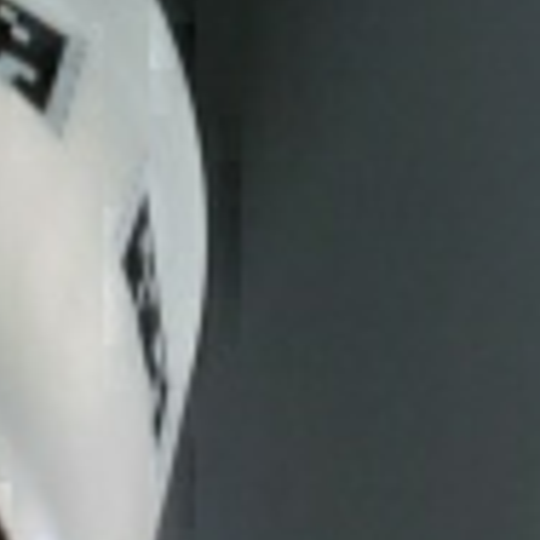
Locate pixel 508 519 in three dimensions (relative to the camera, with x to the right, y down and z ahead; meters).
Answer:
(0.053, 0.031, 0.204)

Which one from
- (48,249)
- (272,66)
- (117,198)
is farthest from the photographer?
(272,66)

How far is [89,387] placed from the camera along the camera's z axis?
104 mm

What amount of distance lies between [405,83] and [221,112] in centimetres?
3.8

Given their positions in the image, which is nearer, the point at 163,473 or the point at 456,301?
the point at 163,473

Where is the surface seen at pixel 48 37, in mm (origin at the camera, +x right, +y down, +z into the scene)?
(-32, -19, 130)

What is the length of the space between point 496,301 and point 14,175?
0.389 ft

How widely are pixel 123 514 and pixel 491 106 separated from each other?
0.349ft

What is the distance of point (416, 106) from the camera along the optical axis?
0.186 meters

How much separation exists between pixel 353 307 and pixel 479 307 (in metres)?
0.027

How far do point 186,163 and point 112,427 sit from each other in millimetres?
65

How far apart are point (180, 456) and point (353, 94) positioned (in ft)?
0.187

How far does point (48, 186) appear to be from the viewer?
11.1 centimetres

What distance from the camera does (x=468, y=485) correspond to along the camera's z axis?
0.661 feet

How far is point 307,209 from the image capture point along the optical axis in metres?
0.188

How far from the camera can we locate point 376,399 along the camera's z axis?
0.645 ft

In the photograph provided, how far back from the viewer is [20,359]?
0.094 meters

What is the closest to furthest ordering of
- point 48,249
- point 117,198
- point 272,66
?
point 48,249, point 117,198, point 272,66

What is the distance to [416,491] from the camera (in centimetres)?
20.1

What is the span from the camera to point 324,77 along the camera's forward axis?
0.183 metres

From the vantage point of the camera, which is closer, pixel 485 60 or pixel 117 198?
pixel 117 198

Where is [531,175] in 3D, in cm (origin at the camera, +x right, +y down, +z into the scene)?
(5.5, -1.1, 19.1)

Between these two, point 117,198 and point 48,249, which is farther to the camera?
point 117,198
